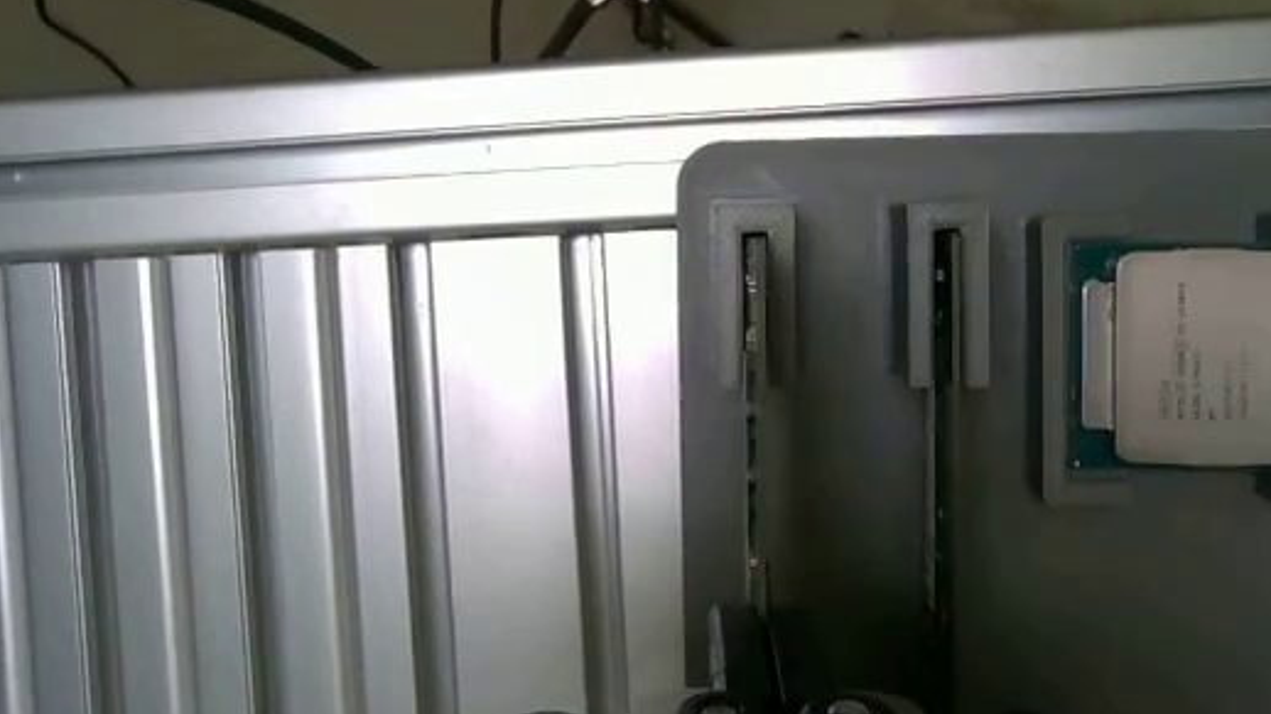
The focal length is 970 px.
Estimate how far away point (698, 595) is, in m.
0.209
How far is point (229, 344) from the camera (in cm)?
22.4
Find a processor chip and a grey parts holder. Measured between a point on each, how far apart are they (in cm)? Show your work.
Processor chip: pixel (1213, 325), depth ≈ 18.9 cm
Grey parts holder: pixel (1262, 641), depth ≈ 20.3 cm
Difference in the image plane ≈ 7.1 cm
Depth difference = 20.3 - 18.9 = 1.4 cm
Total distance = sqrt(difference in the image plane^2 + depth difference^2) = sqrt(7.1^2 + 1.4^2) = 7.2 cm
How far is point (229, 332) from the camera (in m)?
0.224
